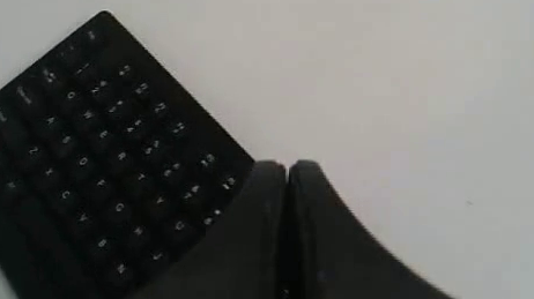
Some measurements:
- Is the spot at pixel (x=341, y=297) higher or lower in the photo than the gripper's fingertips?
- Lower.
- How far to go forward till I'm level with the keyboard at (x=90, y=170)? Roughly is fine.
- 199mm.
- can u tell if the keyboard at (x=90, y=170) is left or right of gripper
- Left.
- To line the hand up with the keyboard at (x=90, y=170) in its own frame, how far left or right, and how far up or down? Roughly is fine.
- 111mm left / 100mm down.
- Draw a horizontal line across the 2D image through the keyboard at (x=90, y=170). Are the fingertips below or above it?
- Below.
